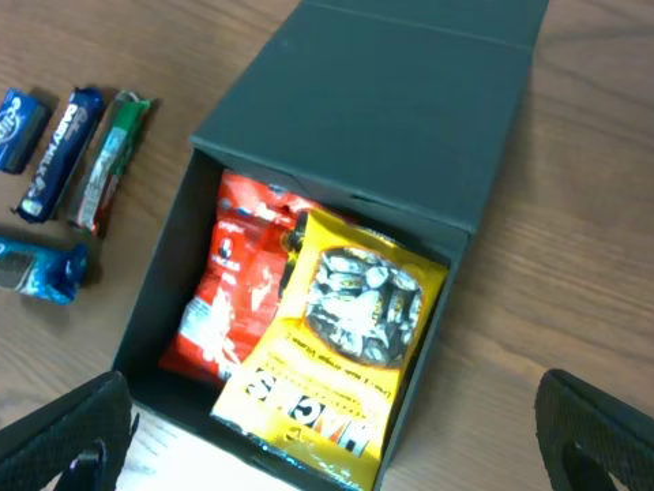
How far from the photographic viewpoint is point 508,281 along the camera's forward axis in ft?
1.072

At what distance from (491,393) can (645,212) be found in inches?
6.69

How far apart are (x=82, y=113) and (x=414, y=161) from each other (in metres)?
0.316

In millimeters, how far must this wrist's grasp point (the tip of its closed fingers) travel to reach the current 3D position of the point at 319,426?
214

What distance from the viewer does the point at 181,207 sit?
1.024 feet

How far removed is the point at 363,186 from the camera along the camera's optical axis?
277 mm

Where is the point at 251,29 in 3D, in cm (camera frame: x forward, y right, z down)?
(39.8, -6.9, -19.6)

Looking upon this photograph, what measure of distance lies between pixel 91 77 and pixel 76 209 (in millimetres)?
138

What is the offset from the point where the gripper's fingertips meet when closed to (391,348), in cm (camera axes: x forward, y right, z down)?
(19.3, 4.2, 3.3)

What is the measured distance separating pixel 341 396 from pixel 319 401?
0.015 meters

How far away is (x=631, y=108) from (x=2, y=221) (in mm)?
563

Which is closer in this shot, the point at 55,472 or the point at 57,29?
the point at 55,472

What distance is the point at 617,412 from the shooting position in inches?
2.85

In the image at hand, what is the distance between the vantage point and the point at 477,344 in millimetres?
326

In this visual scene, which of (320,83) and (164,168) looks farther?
(164,168)

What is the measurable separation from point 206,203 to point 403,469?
24.9 cm

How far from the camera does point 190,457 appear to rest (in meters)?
0.364

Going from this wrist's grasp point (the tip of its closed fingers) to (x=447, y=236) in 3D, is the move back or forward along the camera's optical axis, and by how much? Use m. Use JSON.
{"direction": "forward", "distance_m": 0.186}

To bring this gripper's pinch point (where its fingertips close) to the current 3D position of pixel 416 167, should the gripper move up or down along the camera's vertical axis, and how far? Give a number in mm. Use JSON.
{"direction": "up", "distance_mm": 84}

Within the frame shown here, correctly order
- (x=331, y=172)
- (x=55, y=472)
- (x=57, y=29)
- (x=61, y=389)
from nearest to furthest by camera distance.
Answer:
1. (x=55, y=472)
2. (x=331, y=172)
3. (x=61, y=389)
4. (x=57, y=29)

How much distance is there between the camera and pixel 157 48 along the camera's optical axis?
0.417 meters

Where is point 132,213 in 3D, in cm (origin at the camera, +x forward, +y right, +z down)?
(40.1, -17.7, -2.9)

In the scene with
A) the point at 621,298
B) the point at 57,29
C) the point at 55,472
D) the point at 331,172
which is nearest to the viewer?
the point at 55,472

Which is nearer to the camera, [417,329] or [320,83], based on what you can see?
[417,329]

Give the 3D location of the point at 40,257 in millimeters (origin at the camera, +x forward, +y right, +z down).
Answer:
(372, -243, 10)

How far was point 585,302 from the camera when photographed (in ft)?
1.031

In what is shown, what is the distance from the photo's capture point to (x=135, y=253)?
396 millimetres
